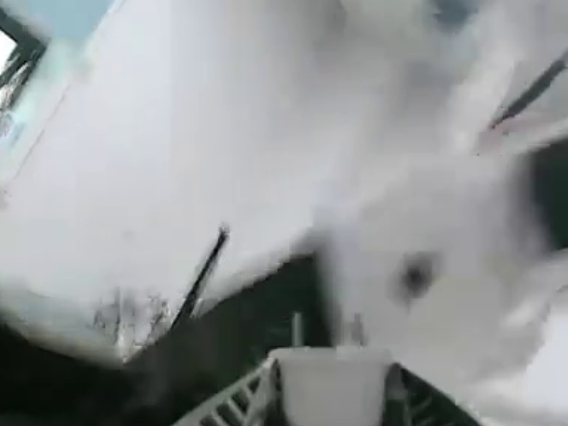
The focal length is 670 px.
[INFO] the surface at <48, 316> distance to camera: 6.4 feet
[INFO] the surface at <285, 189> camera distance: 9.4 feet
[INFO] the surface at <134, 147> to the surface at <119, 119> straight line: 0.4 feet
